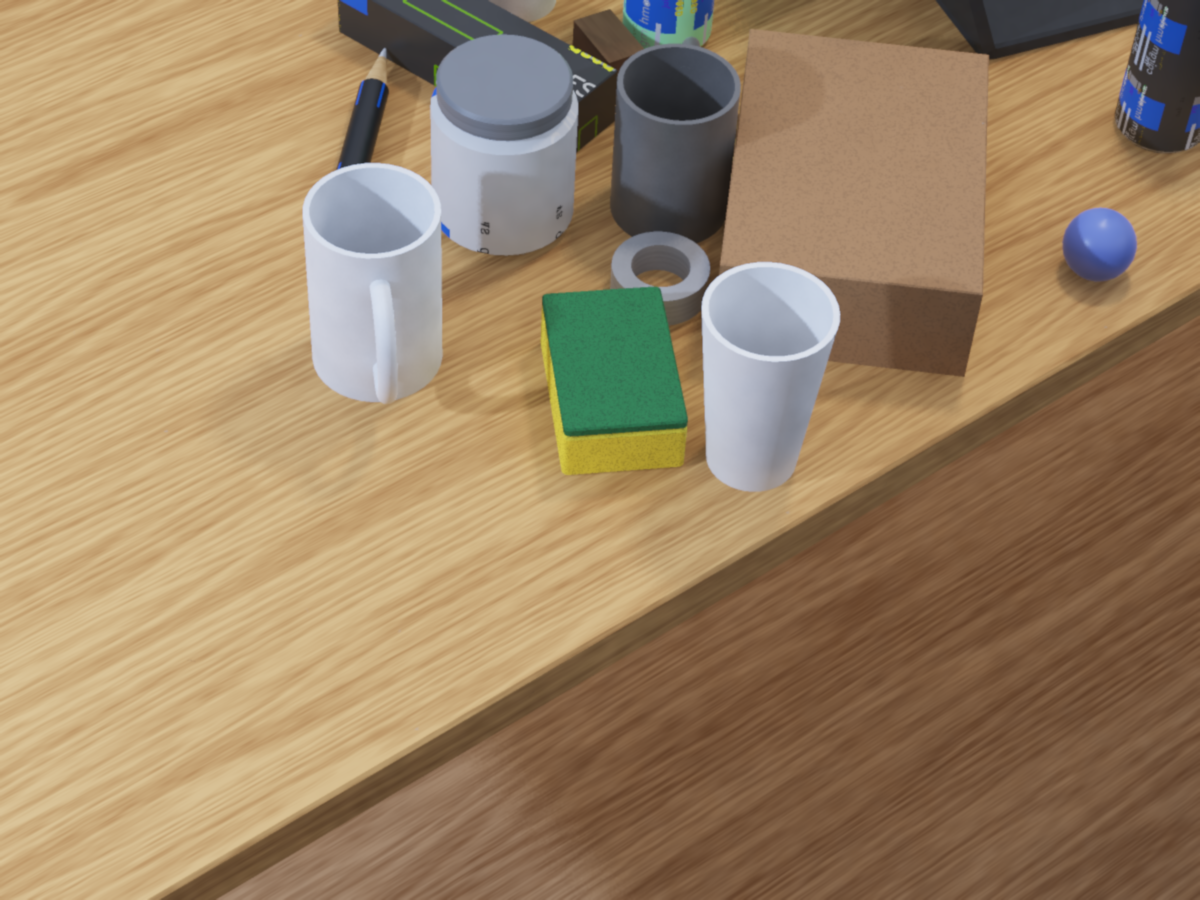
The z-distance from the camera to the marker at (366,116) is 4.5 feet.
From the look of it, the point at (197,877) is 3.5 feet from the camera.
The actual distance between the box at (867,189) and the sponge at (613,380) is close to 0.6 feet.
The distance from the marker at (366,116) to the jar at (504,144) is 0.5 feet.
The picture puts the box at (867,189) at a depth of 4.2 feet.
